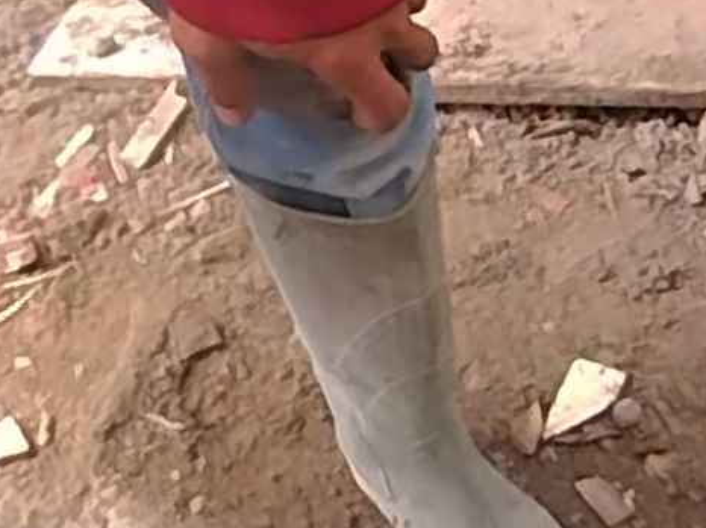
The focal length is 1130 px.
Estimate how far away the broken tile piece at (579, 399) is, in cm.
91.4
